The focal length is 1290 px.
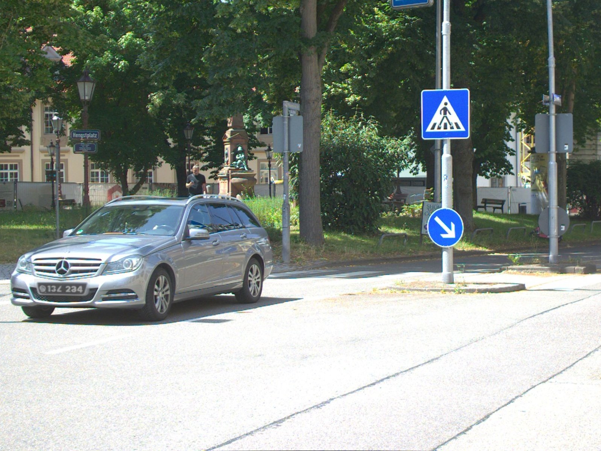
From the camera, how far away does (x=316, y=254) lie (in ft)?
90.2

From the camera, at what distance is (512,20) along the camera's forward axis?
117ft

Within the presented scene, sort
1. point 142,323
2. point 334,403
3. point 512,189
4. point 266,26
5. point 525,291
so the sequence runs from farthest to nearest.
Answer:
point 512,189, point 266,26, point 525,291, point 142,323, point 334,403

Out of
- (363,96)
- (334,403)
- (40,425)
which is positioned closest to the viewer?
(40,425)

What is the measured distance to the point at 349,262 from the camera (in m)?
27.1

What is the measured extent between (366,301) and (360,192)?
58.7ft

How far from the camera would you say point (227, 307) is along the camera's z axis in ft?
54.1

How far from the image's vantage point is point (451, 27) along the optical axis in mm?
33554

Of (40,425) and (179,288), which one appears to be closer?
(40,425)

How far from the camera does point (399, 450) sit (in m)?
7.69

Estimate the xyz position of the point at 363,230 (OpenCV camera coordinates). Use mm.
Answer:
(1708, 147, 34919)

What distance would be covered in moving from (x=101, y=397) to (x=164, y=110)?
45546 millimetres

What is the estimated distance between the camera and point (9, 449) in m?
7.53

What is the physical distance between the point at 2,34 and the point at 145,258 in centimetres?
1634

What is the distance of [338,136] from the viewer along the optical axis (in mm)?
35031

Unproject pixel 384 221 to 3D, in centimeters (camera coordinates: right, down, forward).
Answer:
(230, -10, 3548)

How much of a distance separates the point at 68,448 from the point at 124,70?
51.1 meters

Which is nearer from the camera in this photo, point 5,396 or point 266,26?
point 5,396

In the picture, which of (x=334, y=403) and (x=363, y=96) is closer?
(x=334, y=403)

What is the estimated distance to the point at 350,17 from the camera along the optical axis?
2892 cm

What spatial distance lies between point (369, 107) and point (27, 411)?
31.1 meters

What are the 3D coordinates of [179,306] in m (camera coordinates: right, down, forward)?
(-1.41, 0.94, 15.03)

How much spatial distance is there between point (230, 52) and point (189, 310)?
13.4 m
